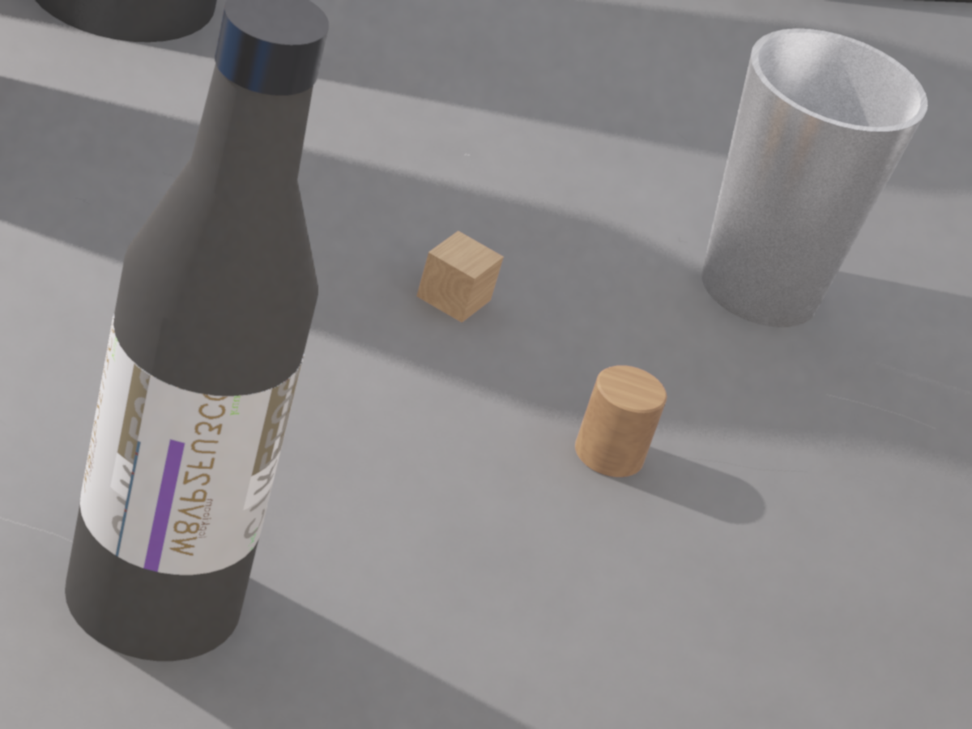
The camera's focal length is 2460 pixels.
Measured in 3D, the distance from the cube @ (459, 276) to the bottle @ (204, 357) is 27 centimeters.
Of the cube @ (459, 276) and the bottle @ (204, 357), the camera is farther from the cube.
From the viewpoint of this photo, the spot at (714, 80) is 120 centimeters away.
